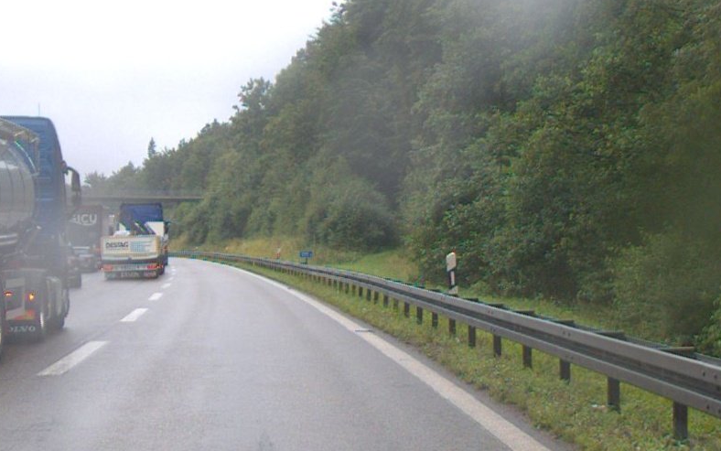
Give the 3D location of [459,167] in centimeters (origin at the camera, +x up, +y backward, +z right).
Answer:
(184, -4984, 330)

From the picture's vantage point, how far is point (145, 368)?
706 inches

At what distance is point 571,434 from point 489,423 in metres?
1.13

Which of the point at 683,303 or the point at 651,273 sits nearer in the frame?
the point at 683,303

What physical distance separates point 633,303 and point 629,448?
18901 mm

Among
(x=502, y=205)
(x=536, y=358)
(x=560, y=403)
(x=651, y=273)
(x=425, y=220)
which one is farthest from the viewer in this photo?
(x=425, y=220)

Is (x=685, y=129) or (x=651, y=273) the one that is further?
(x=651, y=273)

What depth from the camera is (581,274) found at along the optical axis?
124 feet

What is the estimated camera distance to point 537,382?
1446 cm

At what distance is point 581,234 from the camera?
39.0m

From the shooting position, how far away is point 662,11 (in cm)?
2855

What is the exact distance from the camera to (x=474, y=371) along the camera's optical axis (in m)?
16.5

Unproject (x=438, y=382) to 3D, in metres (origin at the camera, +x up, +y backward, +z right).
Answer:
(-1.63, -16.16, 0.84)

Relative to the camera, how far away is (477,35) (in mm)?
50609

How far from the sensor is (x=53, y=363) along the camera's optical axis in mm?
18787

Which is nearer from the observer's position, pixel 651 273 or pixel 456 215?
pixel 651 273

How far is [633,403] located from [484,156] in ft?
114

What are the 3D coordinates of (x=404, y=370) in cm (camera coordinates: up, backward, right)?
(-168, -1794, 53)

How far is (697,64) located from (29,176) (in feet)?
37.3

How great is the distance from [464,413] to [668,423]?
7.34 ft

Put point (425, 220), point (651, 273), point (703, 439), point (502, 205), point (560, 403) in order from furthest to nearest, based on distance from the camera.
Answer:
point (425, 220) > point (502, 205) > point (651, 273) > point (560, 403) > point (703, 439)

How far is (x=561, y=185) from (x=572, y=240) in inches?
122

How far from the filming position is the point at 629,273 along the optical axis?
101 ft
